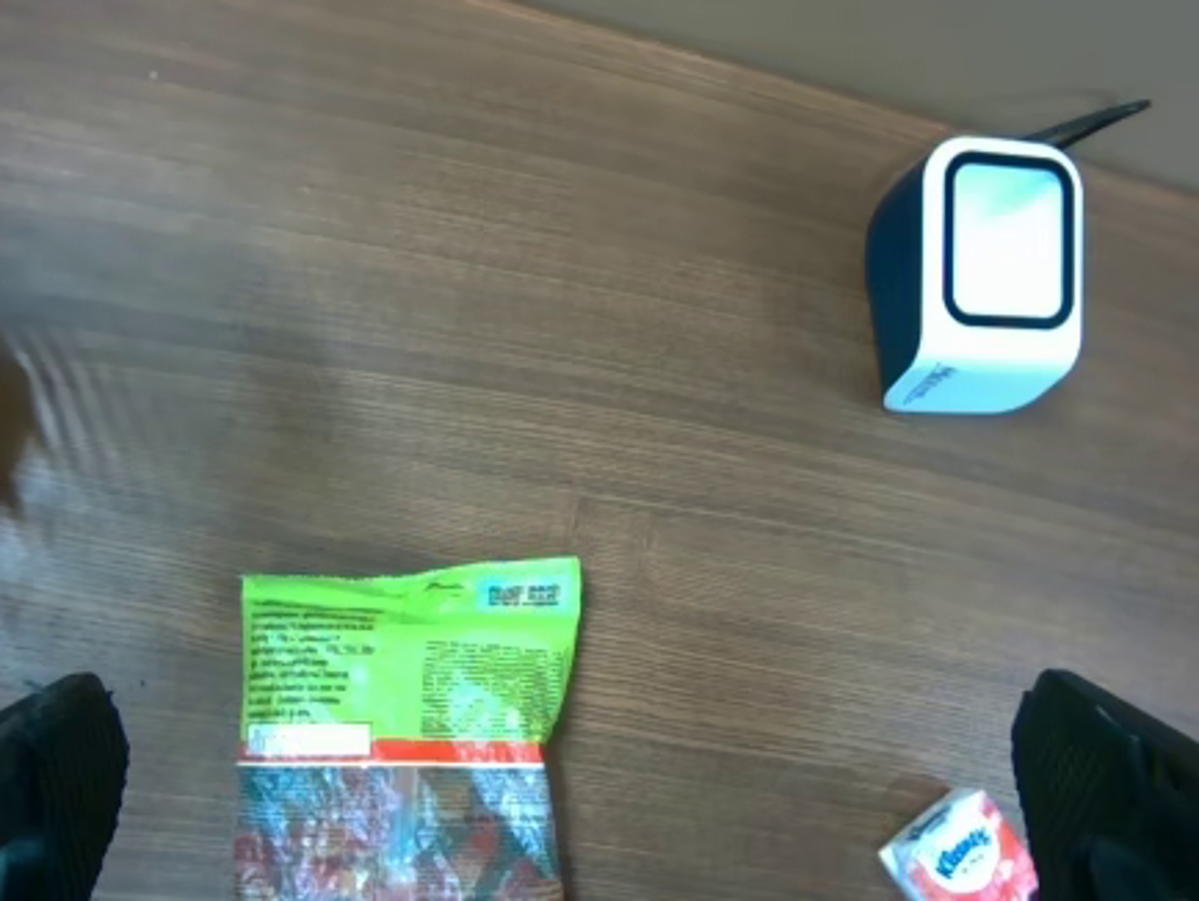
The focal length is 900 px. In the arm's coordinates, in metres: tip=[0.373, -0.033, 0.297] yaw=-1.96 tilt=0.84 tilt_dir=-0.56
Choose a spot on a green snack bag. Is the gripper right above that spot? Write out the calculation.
Green snack bag: pixel (413, 711)
Where the gripper would land: (432, 743)
Offset right in the picture ≈ -0.008 m
Offset up in the picture ≈ 0.012 m
Picture right, in the arm's axes = (cos(yaw), sin(yaw)) = (cos(-1.96), sin(-1.96)) = (-0.379, -0.925)
Picture up, in the arm's axes = (-sin(yaw), cos(yaw)) = (0.925, -0.379)
Move = offset right · picture right + offset up · picture up = -0.008 · (-0.379, -0.925) + 0.012 · (0.925, -0.379) = (0.014, 0.003) m
Goal = tip + move = (0.373, -0.033) + (0.014, 0.003) = (0.387, -0.030) m
Distance to move = √(0.014² + 0.003²) = 0.014 m
Lined up (within 0.02 m)? 0.014 < 0.02, so yes
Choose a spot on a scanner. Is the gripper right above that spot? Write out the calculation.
Scanner: pixel (984, 272)
Where the gripper would land: (432, 743)
Offset right in the picture ≈ 0.246 m
Offset up in the picture ≈ 0.213 m
Picture right, in the arm's axes = (cos(yaw), sin(yaw)) = (cos(-1.96), sin(-1.96)) = (-0.379, -0.925)
Picture up, in the arm's axes = (-sin(yaw), cos(yaw)) = (0.925, -0.379)
Move = offset right · picture right + offset up · picture up = 0.246 · (-0.379, -0.925) + 0.213 · (0.925, -0.379) = (0.104, -0.308) m
Goal = tip + move = (0.373, -0.033) + (0.104, -0.308) = (0.477, -0.341) m
Distance to move = √(0.104² + (-0.308)²) = 0.325 m
Lined up (within 0.02 m)? 0.325 ≥ 0.02, so no
